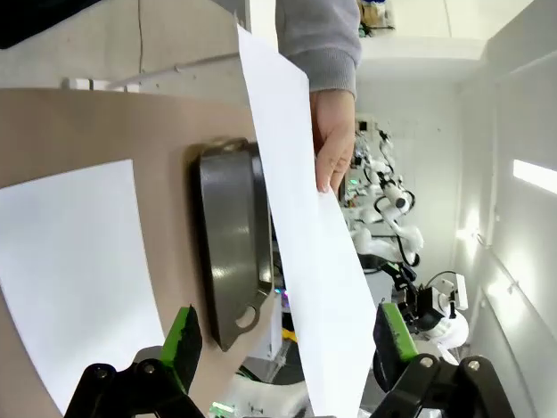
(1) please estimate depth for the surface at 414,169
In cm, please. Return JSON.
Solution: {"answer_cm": 506.3}
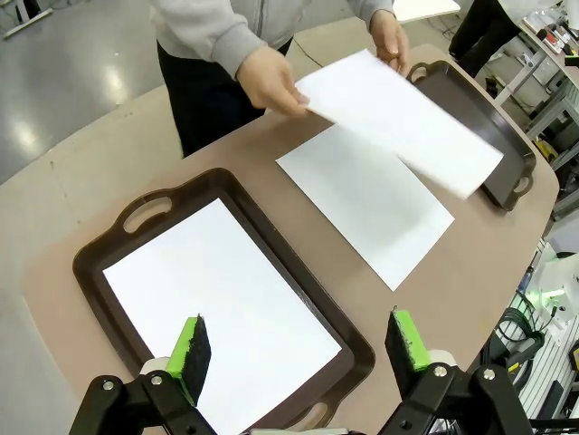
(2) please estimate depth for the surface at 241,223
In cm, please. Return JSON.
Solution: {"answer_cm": 49.6}
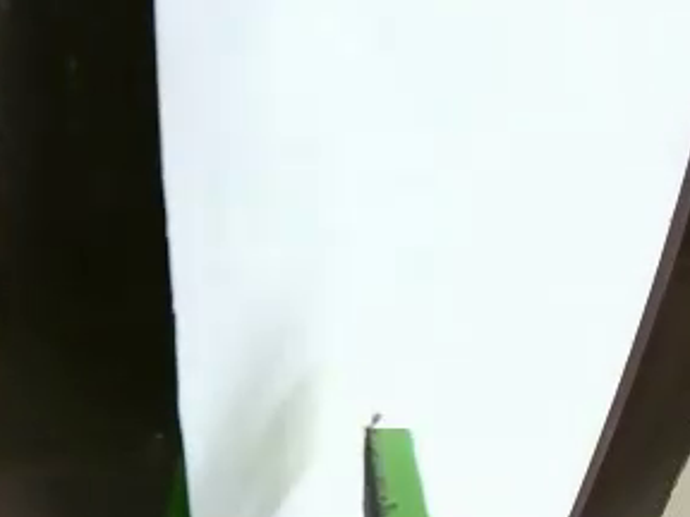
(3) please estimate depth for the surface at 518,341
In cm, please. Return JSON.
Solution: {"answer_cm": 23.8}
